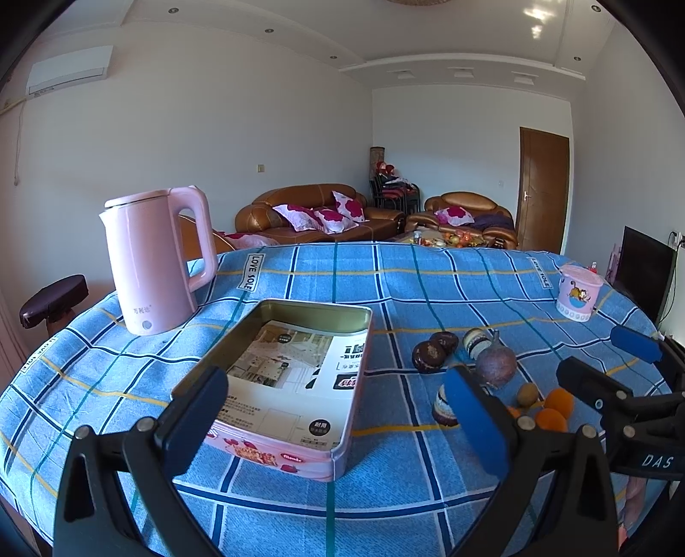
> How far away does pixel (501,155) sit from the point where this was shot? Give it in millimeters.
3068 mm
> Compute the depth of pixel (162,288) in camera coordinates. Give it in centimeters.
33.2 cm
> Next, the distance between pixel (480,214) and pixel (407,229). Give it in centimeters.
113.3 cm
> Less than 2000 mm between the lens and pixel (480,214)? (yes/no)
No
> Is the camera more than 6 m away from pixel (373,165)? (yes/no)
No
